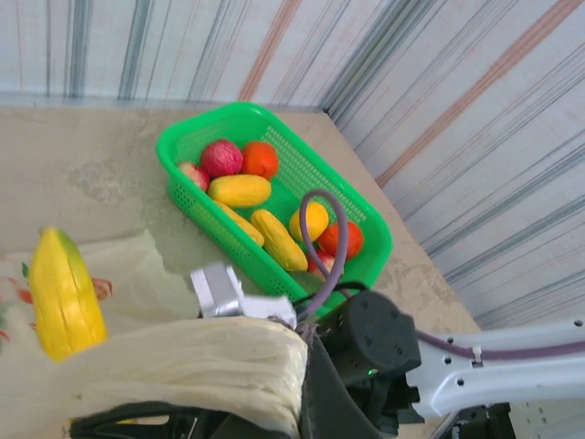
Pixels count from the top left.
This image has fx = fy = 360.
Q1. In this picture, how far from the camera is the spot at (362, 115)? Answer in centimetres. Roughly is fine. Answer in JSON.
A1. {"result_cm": 96}

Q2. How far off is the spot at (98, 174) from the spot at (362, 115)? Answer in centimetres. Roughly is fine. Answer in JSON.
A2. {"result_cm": 68}

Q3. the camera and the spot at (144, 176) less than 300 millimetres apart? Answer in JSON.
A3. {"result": false}

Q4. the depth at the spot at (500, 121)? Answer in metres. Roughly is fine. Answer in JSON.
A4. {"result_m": 0.73}

